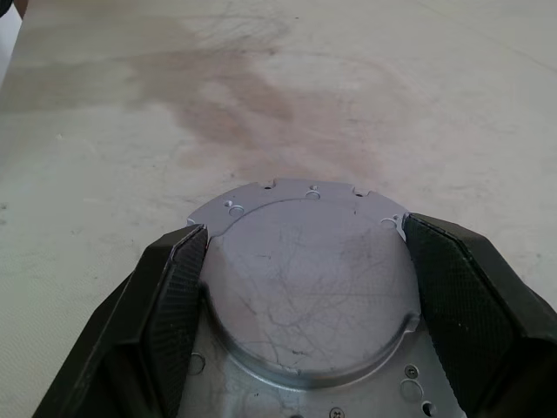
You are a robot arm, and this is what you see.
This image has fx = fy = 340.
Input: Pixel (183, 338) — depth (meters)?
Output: 0.076 meters.
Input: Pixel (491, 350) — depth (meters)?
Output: 0.061 meters.
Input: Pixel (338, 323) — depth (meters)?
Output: 0.082 meters.
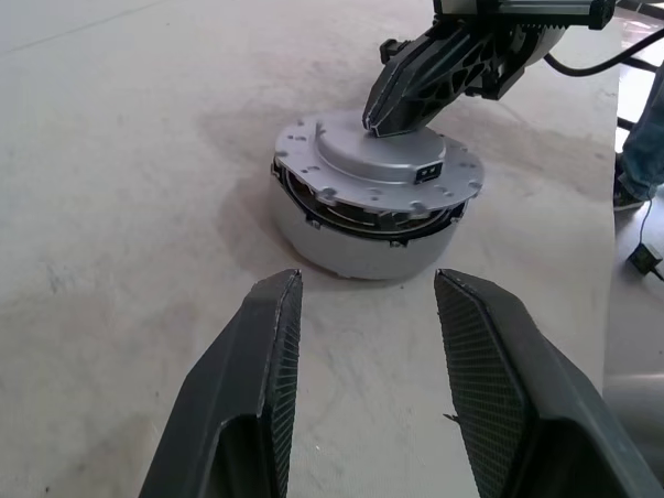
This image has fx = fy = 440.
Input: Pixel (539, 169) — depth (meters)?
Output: 0.279 meters.
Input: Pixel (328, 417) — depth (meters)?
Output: 0.148 meters.
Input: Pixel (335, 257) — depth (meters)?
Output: 0.180 meters.
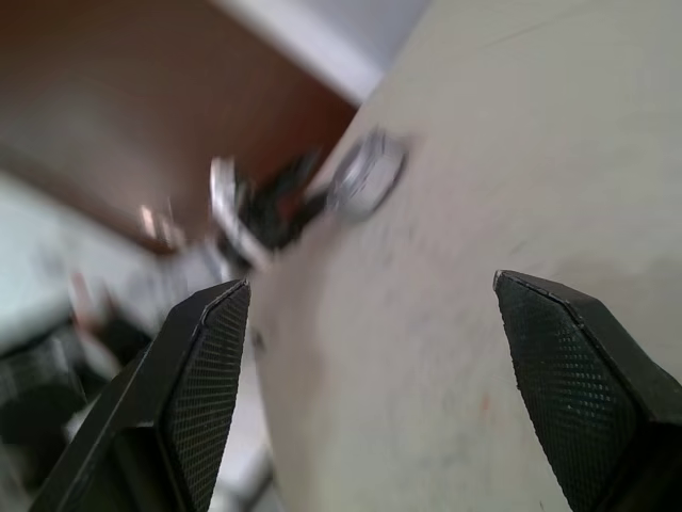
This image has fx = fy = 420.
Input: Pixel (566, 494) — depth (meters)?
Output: 0.073 meters.
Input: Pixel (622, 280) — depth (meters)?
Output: 0.151 meters.
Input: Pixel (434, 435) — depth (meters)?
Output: 0.196 meters.
